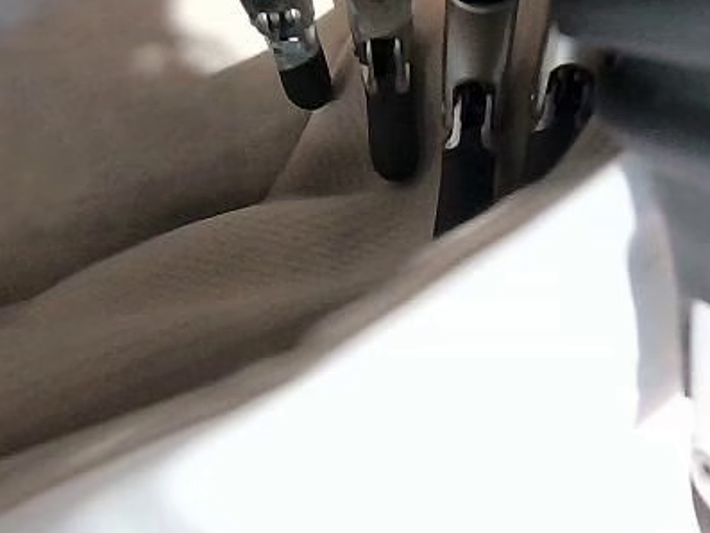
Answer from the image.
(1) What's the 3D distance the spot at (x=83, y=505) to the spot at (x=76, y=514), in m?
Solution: 0.002 m
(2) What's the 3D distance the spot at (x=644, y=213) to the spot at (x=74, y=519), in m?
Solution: 0.103 m
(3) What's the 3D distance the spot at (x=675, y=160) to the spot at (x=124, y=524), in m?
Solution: 0.096 m
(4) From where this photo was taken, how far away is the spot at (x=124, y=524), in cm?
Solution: 9.4 cm
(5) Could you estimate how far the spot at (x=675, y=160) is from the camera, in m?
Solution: 0.064 m
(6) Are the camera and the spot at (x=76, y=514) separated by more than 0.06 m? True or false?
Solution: True
